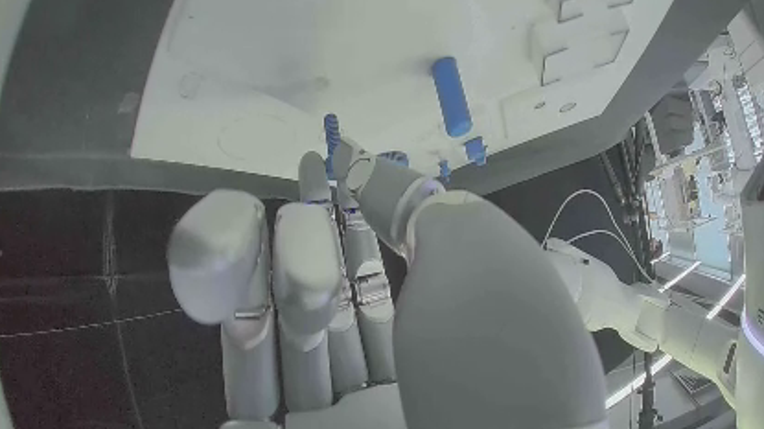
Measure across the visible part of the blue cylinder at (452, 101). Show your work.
True size ≈ 4.1 cm
Endpoints: (442, 60), (461, 135)
Size in the image = √((461 - 442)² + (135 - 60)²) = 77 px
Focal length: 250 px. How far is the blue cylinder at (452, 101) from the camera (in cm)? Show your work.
Distance = focal length × true size / size in the image = 250 × 4.1 / 77 = 13.3 cm
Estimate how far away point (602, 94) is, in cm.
24.5
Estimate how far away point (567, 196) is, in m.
0.715
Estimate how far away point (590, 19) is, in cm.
10.9
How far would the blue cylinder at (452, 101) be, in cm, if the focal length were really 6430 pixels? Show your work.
Distance = focal length × true size / size in the image = 6430 × 4.1 / 77 = 342.4 cm
